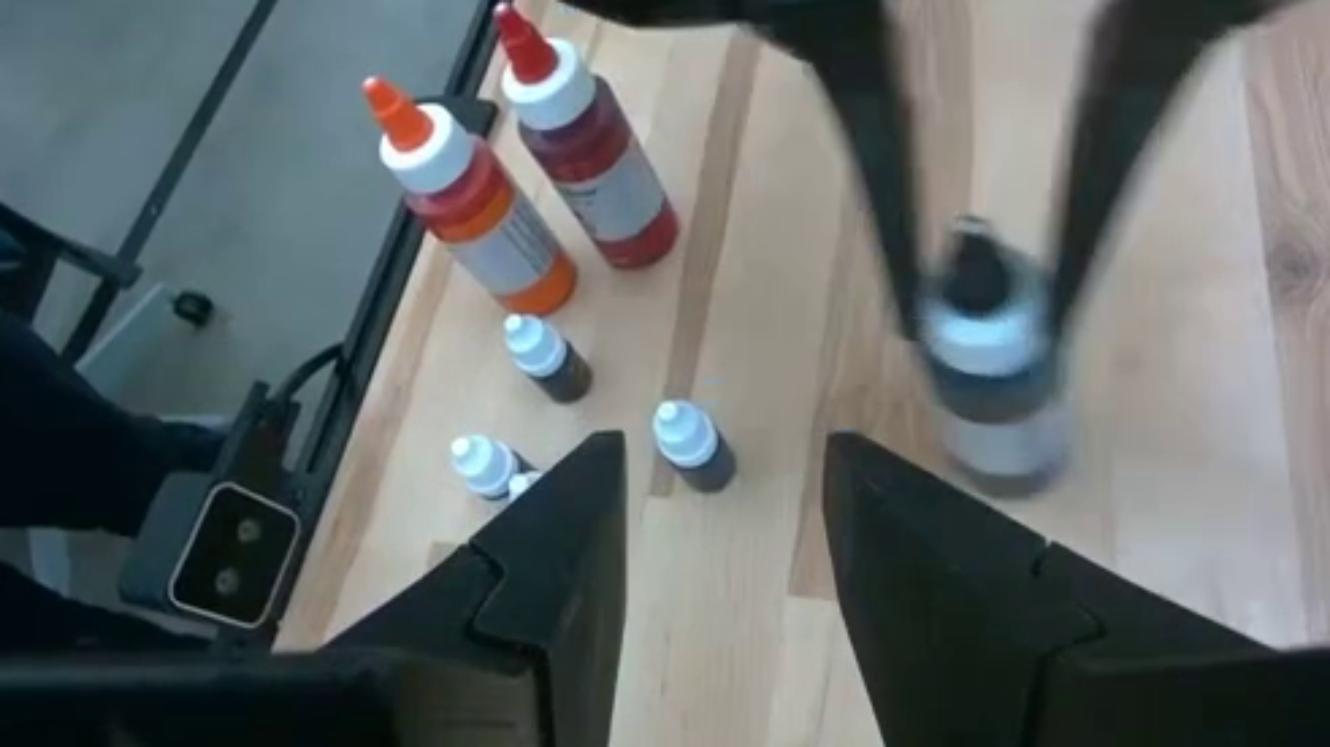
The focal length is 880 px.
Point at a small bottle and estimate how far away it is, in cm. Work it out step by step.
Pixel: (575, 131)
Edges: (537, 158), (620, 108)
Size in pixels = sqrt((620 - 537)^2 + (158 - 108)^2) = 97 px
True size ≈ 3.3 cm
Distance from the camera = focal length * true size / size in pixels = 880 * 3.3 / 97 = 29.9 cm
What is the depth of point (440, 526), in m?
0.323
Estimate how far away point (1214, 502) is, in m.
0.243
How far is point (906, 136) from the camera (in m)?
0.189
